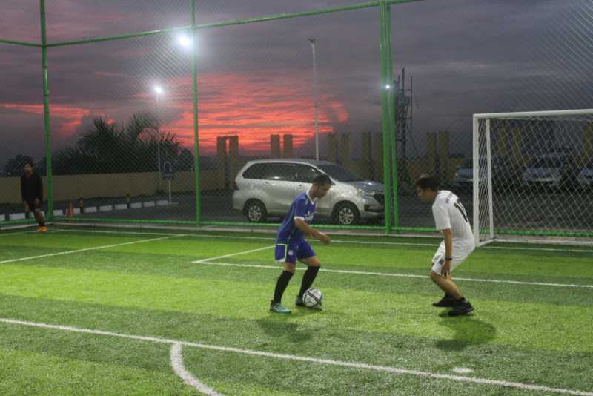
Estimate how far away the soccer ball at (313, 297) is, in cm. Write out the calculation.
Edges: (302, 298), (323, 298)
Actual span ~ 23.2 cm
Apparent span = 323 - 302 = 21 px
Focal length ~ 700 px
Distance = focal length * actual span / apparent span = 700 * 23.2 / 21 = 773.3 cm
